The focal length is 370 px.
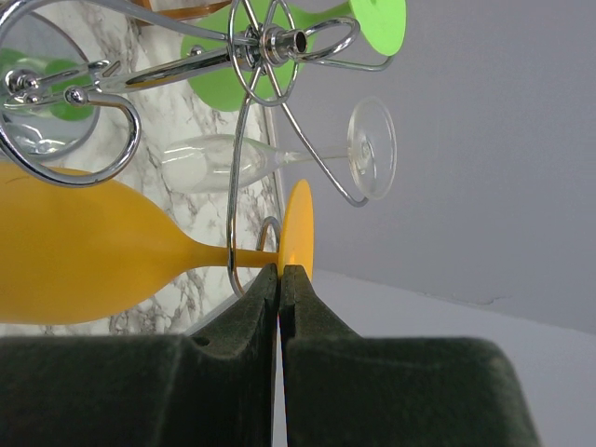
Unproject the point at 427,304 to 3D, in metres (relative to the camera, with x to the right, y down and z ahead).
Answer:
(0.223, 0.139, 0.636)

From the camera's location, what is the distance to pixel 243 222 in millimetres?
655

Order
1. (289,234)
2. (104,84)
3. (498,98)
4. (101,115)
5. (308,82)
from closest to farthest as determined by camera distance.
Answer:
(289,234) → (104,84) → (101,115) → (498,98) → (308,82)

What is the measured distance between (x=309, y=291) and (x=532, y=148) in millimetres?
490

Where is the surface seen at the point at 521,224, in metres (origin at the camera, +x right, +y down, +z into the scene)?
(0.317, 0.000, 0.521)

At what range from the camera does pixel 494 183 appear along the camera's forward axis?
1.710ft

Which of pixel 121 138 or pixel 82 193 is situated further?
pixel 121 138

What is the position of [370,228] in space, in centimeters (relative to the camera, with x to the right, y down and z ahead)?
(12.9, 0.6, 67.2)

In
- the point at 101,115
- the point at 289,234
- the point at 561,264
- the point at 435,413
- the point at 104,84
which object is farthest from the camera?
the point at 561,264

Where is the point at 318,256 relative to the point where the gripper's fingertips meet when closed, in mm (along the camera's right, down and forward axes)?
(45, 48, 624)

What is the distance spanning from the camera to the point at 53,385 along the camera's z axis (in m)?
0.031

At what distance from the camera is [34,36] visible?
0.351 metres

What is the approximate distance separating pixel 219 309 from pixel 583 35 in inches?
24.61

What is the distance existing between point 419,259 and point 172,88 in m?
0.476

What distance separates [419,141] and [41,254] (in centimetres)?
51.8

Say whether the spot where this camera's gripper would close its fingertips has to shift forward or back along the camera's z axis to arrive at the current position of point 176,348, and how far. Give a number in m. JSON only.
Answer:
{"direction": "back", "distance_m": 0.116}

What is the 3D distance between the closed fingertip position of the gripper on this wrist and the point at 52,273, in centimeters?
9.8

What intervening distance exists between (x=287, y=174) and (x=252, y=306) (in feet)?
2.099

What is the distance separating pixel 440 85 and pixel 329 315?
20.00 inches

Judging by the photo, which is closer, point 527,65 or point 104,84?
point 104,84

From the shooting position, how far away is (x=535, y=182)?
1.607 ft

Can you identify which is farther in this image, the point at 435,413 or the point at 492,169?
the point at 492,169

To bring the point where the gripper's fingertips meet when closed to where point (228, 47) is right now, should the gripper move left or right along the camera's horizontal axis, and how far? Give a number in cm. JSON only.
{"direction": "left", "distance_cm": 2.7}

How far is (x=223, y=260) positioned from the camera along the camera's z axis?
6.62 inches

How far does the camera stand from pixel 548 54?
431 mm

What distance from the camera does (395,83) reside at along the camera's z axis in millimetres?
542

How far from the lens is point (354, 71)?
1.864 ft
